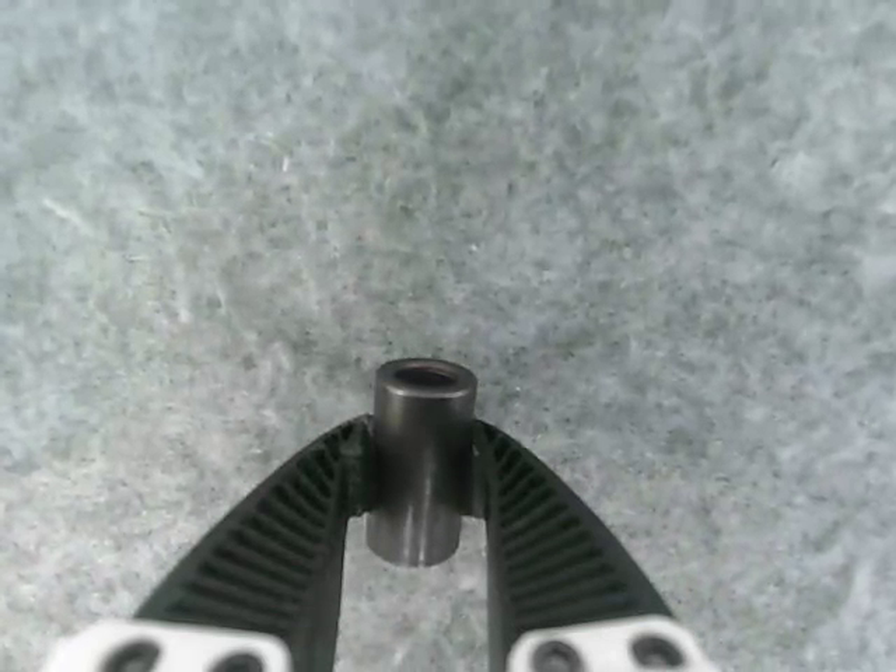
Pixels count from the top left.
what is distance of the sleeve to the camera

4.4 inches

What length does the sleeve have?

1.5 inches

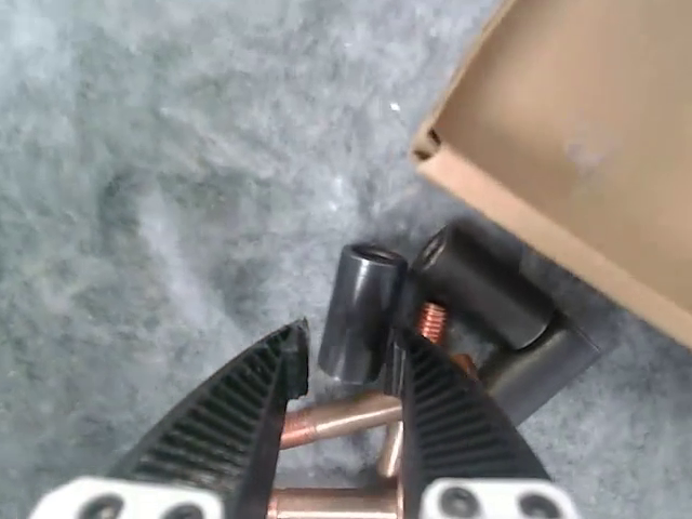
what is distance of the dark sleeve to the camera

4.9 inches

What length does the dark sleeve have?

1.4 inches

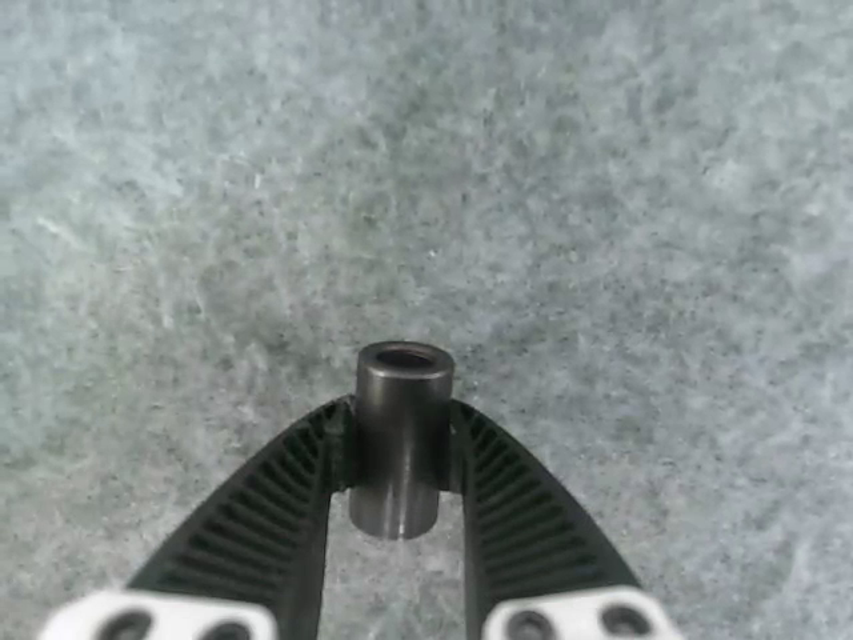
what is distance of the dark sleeve to the camera

4.4 inches

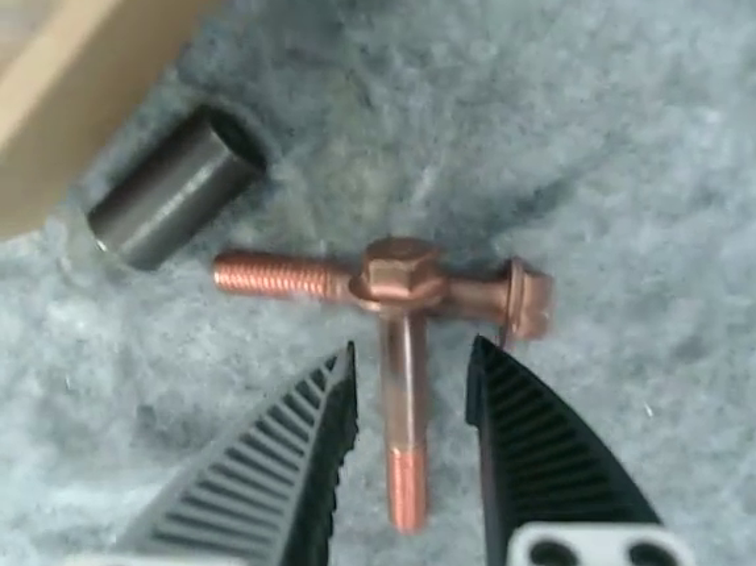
what is distance of the loose sleeve to the camera

4.7 inches

